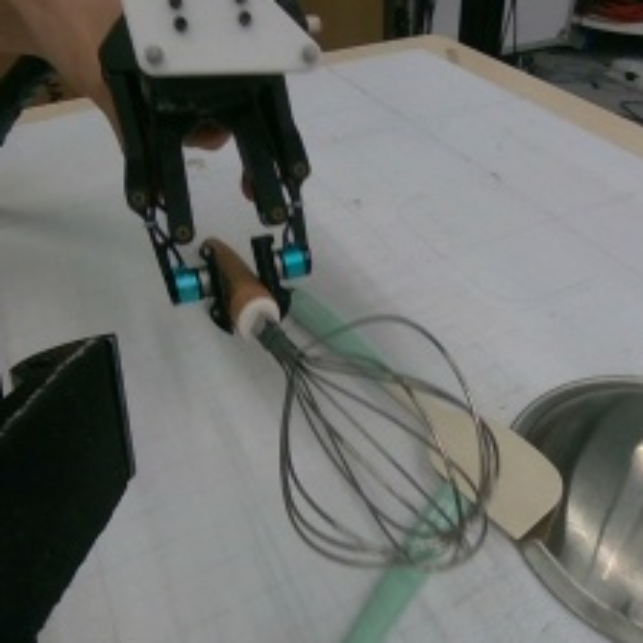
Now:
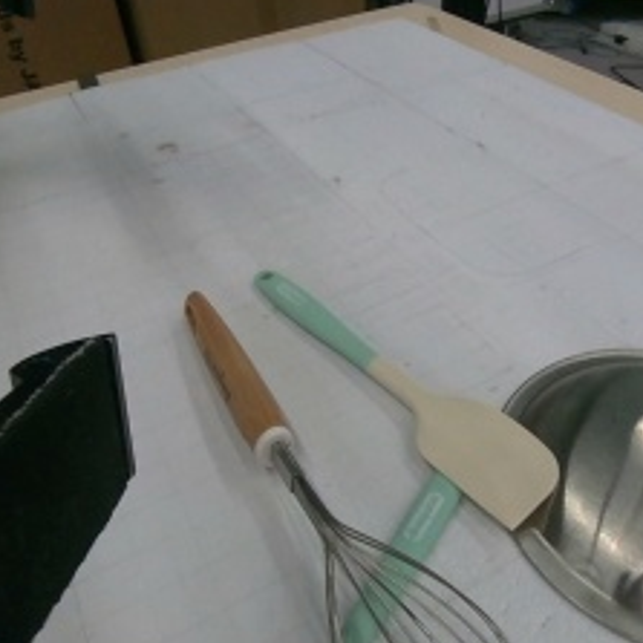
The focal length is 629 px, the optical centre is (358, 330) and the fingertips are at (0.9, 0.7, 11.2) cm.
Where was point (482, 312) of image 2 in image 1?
[494, 335]
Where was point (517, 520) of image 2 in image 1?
[522, 530]
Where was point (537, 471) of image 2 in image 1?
[542, 485]
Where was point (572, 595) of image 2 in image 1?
[572, 603]
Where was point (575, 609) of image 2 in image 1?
[574, 617]
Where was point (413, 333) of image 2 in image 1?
[427, 350]
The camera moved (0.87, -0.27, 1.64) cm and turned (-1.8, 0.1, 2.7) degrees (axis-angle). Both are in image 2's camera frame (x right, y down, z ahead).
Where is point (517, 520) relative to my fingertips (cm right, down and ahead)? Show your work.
In image 1: (522, 530)
Lens distortion: small
With the camera's turn undone = (522, 530) rotated by (1.8, -0.1, -2.7) degrees = (528, 501)
Disparity in y = 501 - 520 = -19 px
Pixels from centre = 501 - 330 = 171 px
Depth = (focal length · move down - pixels from centre · move ahead) / disparity = (629 · (-0.27) - 171 · 1.64) / (-19) = (-169.83 - 280.44) / (-19) = -450.27 / (-19) = 23.7 cm
Right of the camera = (x - centre x) · depth / focal length = (517 - 358) · 23.7 / 629 = 6.0 cm
Down from the camera = (y - centre y) · depth / focal length = (520 - 330) · 23.7 / 629 = 7.2 cm
From the fingertips = (right, down, depth) - fingertips = (6.0, 7.2, 23.7) - (0.9, 0.7, 11.2) = (5.1, 6.5, 12.5) cm
Between the fingers? no
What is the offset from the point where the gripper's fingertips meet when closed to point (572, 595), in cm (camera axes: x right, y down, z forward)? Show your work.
In image 1: (572, 603)
Lens distortion: small
With the camera's turn undone = (572, 603) rotated by (1.8, -0.1, -2.7) degrees = (580, 570)
Disparity in y = 570 - 595 = -25 px
Pixels from centre = 570 - 330 = 240 px
Depth = (focal length · move down - pixels from centre · move ahead) / disparity = (629 · (-0.27) - 240 · 1.64) / (-25) = (-169.83 - 393.6) / (-25) = -563.43 / (-25) = 22.5 cm
Right of the camera = (x - centre x) · depth / focal length = (572 - 358) · 22.5 / 629 = 7.7 cm
Down from the camera = (y - centre y) · depth / focal length = (595 - 330) · 22.5 / 629 = 9.5 cm
From the fingertips = (right, down, depth) - fingertips = (7.7, 9.5, 22.5) - (0.9, 0.7, 11.2) = (6.8, 8.8, 11.3) cm
Between the fingers? no
